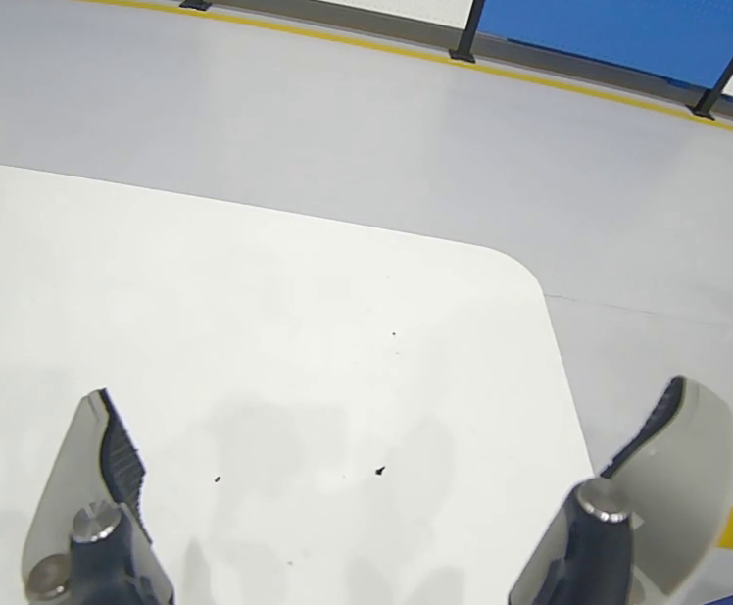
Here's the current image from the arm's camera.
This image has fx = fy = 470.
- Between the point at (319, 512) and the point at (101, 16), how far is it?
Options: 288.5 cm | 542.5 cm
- 288.5 cm
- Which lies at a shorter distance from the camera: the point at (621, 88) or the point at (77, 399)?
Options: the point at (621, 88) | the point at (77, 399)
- the point at (77, 399)
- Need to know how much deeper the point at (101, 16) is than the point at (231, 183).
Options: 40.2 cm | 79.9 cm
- 79.9 cm
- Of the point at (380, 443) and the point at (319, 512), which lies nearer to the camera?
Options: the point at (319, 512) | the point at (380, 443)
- the point at (319, 512)
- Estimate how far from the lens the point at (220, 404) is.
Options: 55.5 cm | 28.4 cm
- 28.4 cm
